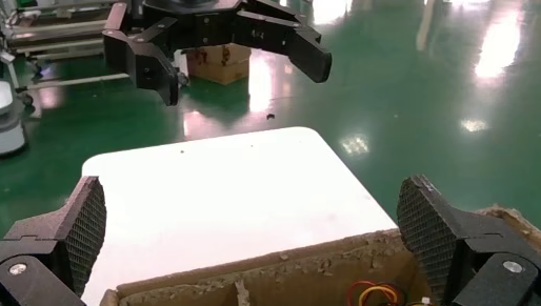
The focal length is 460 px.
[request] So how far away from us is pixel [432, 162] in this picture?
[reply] approximately 2549 millimetres
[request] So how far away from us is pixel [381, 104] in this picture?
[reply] approximately 3124 millimetres
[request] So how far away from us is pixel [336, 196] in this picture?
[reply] approximately 1016 millimetres
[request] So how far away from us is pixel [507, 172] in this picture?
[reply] approximately 2476 millimetres
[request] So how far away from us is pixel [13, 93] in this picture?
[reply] approximately 2546 millimetres
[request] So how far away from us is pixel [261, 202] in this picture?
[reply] approximately 986 millimetres
